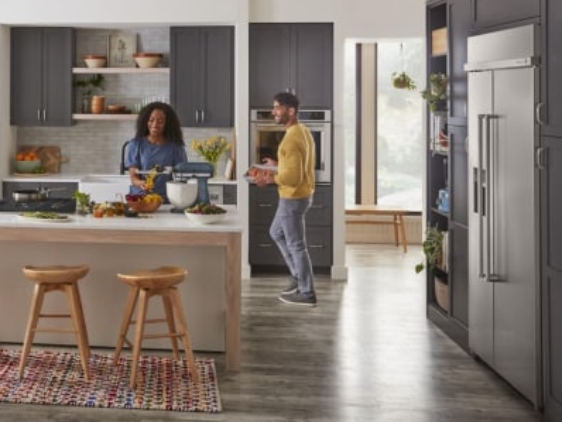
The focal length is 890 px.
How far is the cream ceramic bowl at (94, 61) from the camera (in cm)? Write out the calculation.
Opposite edges: (83, 60), (106, 60)
True span ≈ 23.7 cm
Apparent span = 106 − 83 = 23 px
Depth = focal length × true span ÷ apparent span = 890 × 23.7 ÷ 23 = 917.1 cm
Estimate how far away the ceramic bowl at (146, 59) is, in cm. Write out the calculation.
Opposite edges: (133, 57), (162, 57)
True span ≈ 30.4 cm
Apparent span = 162 − 133 = 29 px
Depth = focal length × true span ÷ apparent span = 890 × 30.4 ÷ 29 = 933.0 cm
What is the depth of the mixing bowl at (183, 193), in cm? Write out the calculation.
Opposite edges: (166, 194), (197, 194)
True span ≈ 20.5 cm
Apparent span = 197 − 166 = 31 px
Depth = focal length × true span ÷ apparent span = 890 × 20.5 ÷ 31 = 588.5 cm
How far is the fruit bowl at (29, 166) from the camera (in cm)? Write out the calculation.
Opposite edges: (14, 167), (41, 166)
True span ≈ 27.9 cm
Apparent span = √((41 − 14)² + (167 − 166)²) = 27 px
Depth = focal length × true span ÷ apparent span = 890 × 27.9 ÷ 27 = 919.7 cm
